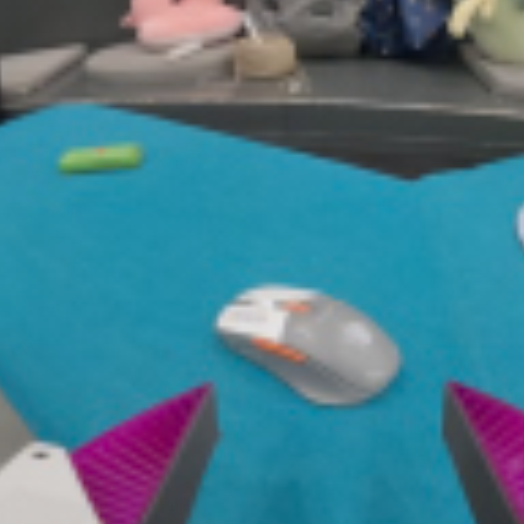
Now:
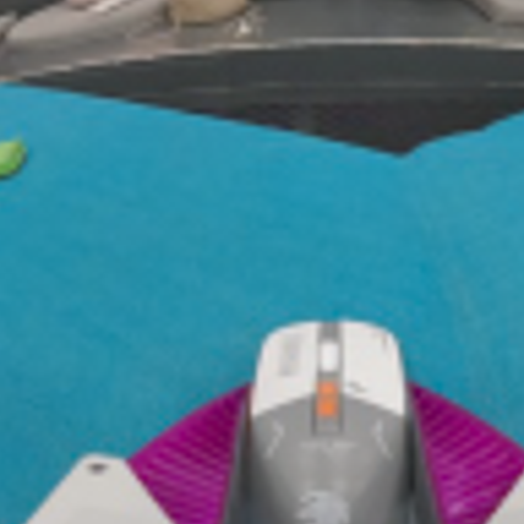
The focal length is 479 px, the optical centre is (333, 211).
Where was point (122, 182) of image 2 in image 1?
[225, 179]
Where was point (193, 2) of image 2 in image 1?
[253, 60]
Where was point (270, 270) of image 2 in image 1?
[328, 229]
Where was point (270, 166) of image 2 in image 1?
[324, 179]
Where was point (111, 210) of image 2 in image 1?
[221, 193]
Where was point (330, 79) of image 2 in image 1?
[360, 132]
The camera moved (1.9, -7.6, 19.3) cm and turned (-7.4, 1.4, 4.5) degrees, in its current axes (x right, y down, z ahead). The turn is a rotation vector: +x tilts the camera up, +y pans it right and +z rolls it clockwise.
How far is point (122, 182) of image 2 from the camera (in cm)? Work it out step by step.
Same point in image 1: (225, 179)
Lens distortion: too large to triangulate
Estimated depth ≈ 35.2 cm
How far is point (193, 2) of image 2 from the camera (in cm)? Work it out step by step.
Same point in image 1: (253, 60)
Lens distortion: too large to triangulate
Estimated depth ≈ 77.3 cm
